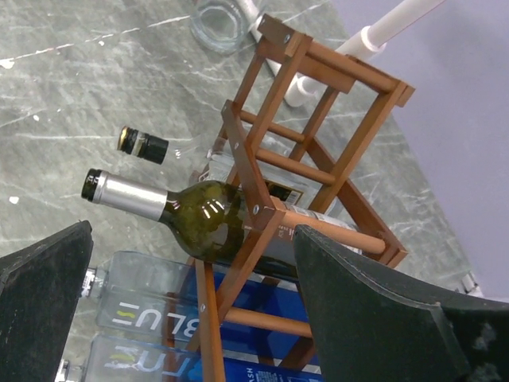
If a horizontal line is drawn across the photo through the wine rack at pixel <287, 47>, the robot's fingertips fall below it.
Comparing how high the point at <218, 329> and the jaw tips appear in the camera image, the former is lower.
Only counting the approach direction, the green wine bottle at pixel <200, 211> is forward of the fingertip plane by 97 millimeters.
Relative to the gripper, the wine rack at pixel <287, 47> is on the right.
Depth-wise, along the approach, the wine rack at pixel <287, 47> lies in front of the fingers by 198 millimeters.
